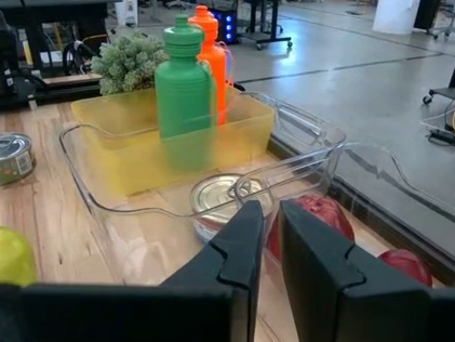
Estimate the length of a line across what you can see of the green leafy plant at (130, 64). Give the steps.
Real span ≈ 8.9 cm
Edges: (121, 37), (139, 89)
Span in pixels = √((139 − 121)² + (89 − 37)²) = 55 px
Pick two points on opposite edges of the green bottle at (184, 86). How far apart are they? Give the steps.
Real span ≈ 14.1 cm
Edges: (178, 15), (188, 132)
Span in pixels = √((188 − 178)² + (132 − 15)²) = 117 px
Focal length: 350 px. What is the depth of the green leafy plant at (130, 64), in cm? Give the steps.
Depth = focal length × real span / span in pixels = 350 × 8.9 / 55 = 56.6 cm
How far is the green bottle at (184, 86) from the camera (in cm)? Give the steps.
Depth = focal length × real span / span in pixels = 350 × 14.1 / 117 = 42.2 cm
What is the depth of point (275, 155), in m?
0.527
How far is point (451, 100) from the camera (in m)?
3.270
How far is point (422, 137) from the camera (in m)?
2.631
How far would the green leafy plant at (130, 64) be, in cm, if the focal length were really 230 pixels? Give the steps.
Depth = focal length × real span / span in pixels = 230 × 8.9 / 55 = 37.2 cm
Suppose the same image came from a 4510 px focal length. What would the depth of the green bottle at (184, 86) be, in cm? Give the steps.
Depth = focal length × real span / span in pixels = 4510 × 14.1 / 117 = 543.5 cm
